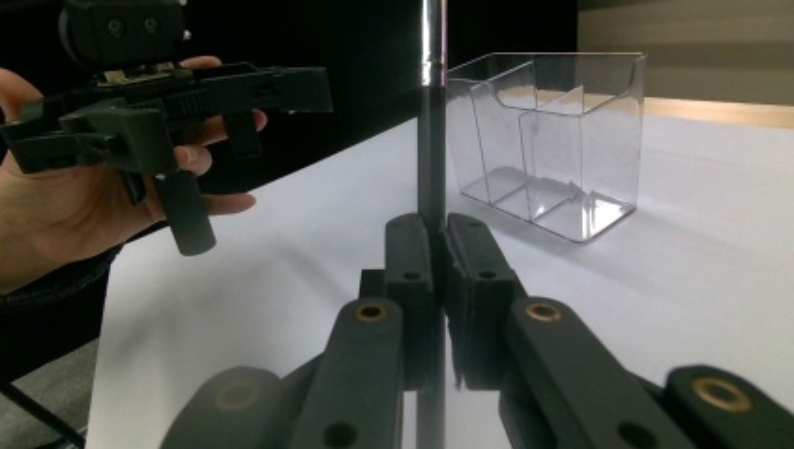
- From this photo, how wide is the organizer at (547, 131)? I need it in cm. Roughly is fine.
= 12
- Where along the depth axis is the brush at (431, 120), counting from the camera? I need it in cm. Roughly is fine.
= 9
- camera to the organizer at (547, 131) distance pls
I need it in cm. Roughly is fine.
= 23
